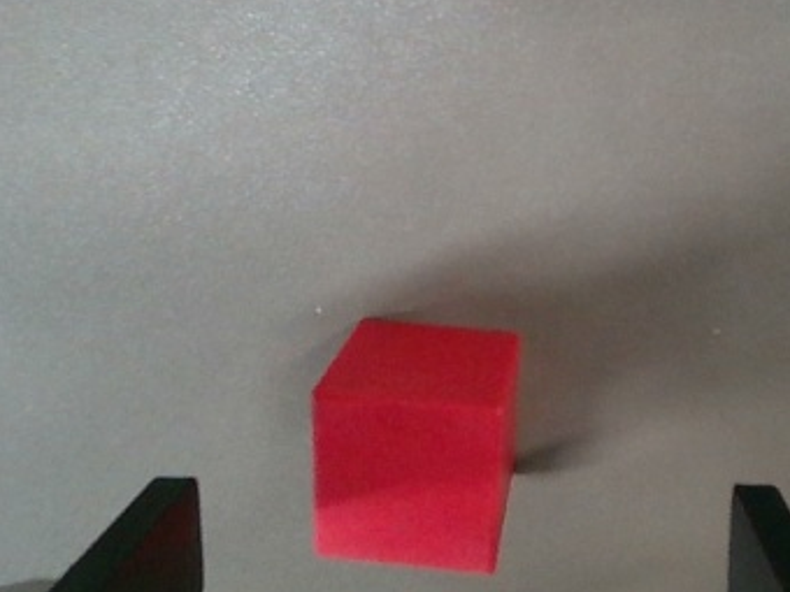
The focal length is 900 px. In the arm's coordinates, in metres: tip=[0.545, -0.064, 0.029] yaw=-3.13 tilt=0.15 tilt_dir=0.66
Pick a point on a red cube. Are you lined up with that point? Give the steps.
Red cube: at (414, 400)
Where the gripper would land: (474, 517)
Offset right in the image ~ -0.011 m
Offset up in the image ~ 0.023 m
Image right, in the arm's axes = (cos(yaw), sin(yaw)) = (cos(-3.13), sin(-3.13)) = (-1.000, -0.012)
Image up, in the arm's axes = (-sin(yaw), cos(yaw)) = (0.012, -1.000)
Move = offset right * image right + offset up * image up = -0.011 * (-1.000, -0.012) + 0.023 * (0.012, -1.000) = (0.011, -0.023) m
New position = tip + move = (0.545, -0.064) + (0.011, -0.023) = (0.556, -0.087) m
Distance to move = sqrt(0.011**2 + (-0.023)**2) = 0.025 m
Lined up (within 0.02 m)? 0.025 >= 0.02, so no
